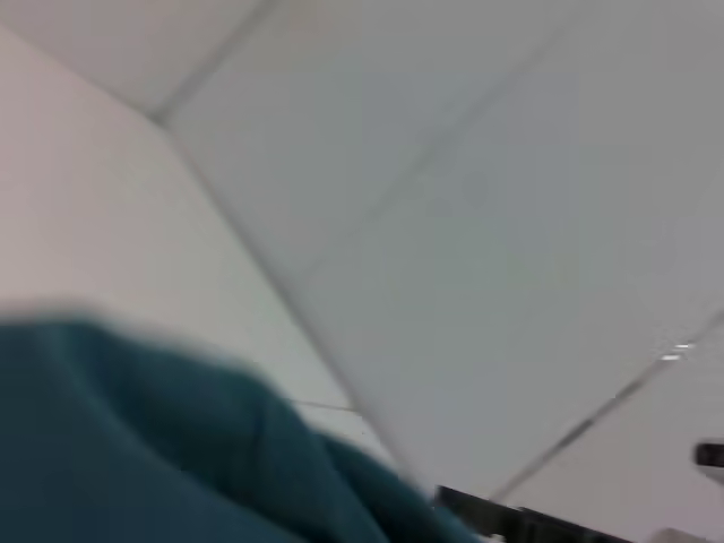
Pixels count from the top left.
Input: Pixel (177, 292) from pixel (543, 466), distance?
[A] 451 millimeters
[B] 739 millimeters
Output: A
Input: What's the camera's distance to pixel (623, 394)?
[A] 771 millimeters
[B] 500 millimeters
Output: A
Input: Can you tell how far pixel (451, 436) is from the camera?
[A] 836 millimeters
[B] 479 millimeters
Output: A
